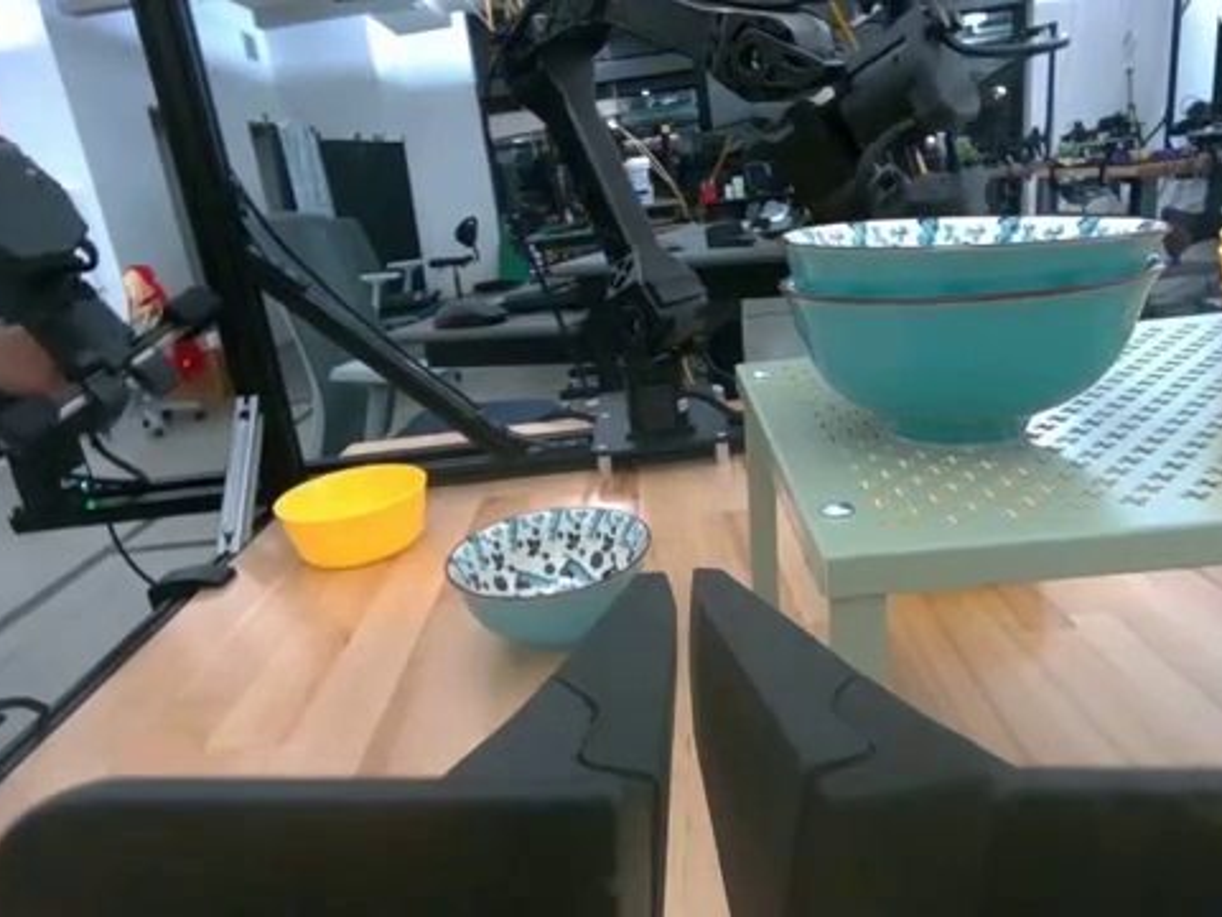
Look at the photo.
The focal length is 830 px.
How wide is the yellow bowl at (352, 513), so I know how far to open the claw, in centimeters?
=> 10.3 cm
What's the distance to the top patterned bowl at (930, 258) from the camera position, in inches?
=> 9.1 in
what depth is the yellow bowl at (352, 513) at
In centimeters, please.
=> 60.8 cm
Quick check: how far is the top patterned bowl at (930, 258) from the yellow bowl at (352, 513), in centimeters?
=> 47.8 cm
